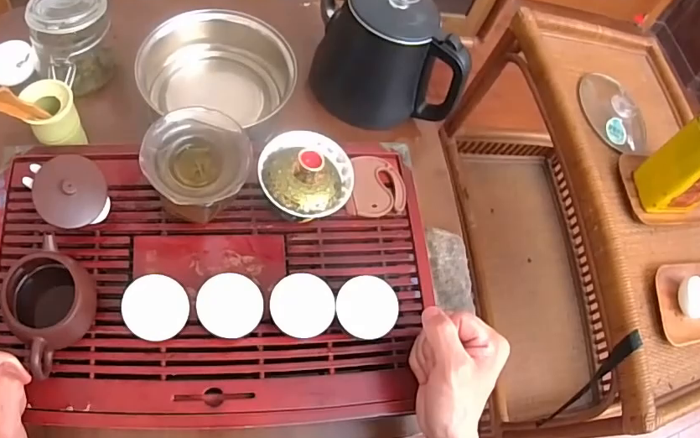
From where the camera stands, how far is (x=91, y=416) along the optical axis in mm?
370

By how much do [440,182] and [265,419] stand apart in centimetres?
34.9

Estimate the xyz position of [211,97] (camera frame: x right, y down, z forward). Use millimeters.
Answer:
(-149, -135, 544)

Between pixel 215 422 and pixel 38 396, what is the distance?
15.6 centimetres

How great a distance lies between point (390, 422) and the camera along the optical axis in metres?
0.51

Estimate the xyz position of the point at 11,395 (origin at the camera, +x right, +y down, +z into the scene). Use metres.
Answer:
(-0.229, 0.128, 0.289)

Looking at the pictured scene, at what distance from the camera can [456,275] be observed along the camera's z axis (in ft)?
1.81

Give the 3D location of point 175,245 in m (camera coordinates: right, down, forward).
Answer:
(-0.158, 0.025, 0.453)

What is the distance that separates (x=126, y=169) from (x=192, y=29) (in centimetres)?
17.0

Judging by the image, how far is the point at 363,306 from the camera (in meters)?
0.43

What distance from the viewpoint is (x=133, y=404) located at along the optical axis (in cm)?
38.3

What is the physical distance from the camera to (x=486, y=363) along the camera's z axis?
0.40m

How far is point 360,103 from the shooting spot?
0.61 meters

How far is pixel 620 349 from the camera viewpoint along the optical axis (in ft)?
2.05

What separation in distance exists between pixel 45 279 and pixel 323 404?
284 millimetres

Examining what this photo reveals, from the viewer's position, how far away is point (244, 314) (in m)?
0.40
